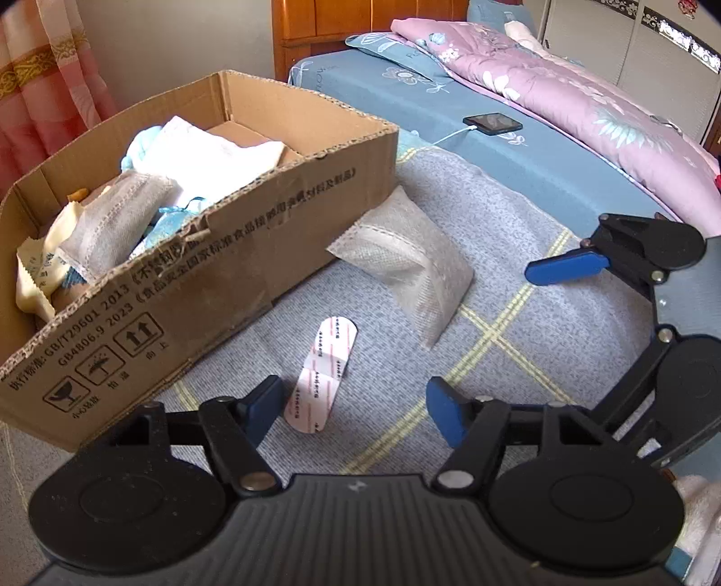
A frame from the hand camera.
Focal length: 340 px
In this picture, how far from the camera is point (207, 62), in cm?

83.7

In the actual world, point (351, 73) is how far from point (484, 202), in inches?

30.5

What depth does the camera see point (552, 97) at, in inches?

24.0

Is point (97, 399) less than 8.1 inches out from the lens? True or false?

True.

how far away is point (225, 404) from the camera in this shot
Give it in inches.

3.8

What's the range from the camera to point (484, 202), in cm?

25.2

